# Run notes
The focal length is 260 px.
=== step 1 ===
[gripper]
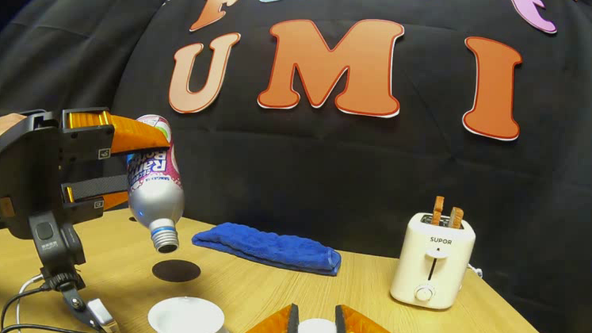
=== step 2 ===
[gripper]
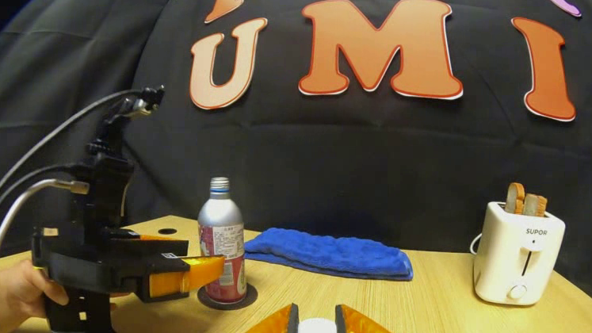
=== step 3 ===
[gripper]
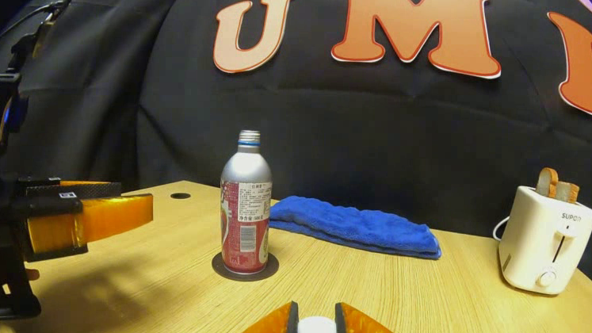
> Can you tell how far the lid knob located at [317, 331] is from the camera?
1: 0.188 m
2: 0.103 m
2: 0.103 m
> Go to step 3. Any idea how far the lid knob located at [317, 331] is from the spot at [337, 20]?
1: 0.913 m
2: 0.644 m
2: 0.644 m
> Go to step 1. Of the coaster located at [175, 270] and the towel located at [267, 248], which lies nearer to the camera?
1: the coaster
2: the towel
1: the coaster
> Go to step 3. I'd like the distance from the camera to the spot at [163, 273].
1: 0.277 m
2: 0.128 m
1: 0.277 m
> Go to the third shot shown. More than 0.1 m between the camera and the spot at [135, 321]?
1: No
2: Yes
2: Yes
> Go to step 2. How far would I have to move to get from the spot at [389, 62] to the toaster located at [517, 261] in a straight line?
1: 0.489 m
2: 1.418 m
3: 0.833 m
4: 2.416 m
1: 0.489 m
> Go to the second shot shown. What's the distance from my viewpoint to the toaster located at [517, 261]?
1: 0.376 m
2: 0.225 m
2: 0.225 m
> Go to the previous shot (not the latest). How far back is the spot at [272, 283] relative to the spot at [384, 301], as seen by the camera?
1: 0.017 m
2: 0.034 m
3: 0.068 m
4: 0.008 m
3: 0.068 m
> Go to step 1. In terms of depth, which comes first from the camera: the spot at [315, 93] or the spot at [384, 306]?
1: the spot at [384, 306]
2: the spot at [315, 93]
1: the spot at [384, 306]
